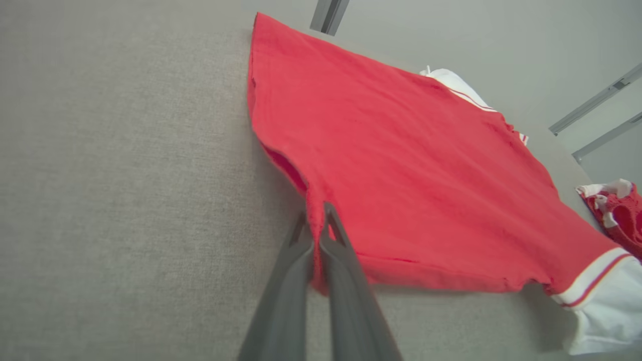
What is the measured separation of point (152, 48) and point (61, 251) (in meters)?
0.194

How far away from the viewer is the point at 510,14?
0.630m

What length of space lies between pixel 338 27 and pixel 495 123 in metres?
0.497

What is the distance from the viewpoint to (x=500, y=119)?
36.7 cm

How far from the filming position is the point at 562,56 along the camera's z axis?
73.3 centimetres

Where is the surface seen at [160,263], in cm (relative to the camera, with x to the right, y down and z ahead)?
(-9.5, 4.4, 14.2)

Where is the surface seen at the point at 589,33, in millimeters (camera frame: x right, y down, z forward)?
(782, -455, 667)

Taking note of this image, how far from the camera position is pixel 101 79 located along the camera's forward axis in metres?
0.187

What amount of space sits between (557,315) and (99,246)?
399 mm

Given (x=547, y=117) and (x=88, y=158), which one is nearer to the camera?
(x=88, y=158)

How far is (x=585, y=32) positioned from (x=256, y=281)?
1.087 m

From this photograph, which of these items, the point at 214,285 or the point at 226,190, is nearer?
the point at 214,285

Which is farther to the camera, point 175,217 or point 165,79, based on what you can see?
point 165,79

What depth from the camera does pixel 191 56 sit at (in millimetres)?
235

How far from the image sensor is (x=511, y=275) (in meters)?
0.208

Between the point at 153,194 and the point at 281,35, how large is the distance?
0.739 feet

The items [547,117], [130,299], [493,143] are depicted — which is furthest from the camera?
[547,117]

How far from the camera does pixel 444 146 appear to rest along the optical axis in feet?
0.898

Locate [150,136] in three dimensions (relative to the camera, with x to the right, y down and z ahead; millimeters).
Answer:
(-126, -38, 176)

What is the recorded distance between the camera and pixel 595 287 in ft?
0.669

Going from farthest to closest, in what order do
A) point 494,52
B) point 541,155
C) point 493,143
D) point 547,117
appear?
1. point 547,117
2. point 494,52
3. point 541,155
4. point 493,143

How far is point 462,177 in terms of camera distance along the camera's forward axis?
25.9 cm

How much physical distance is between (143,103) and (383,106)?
0.736 ft
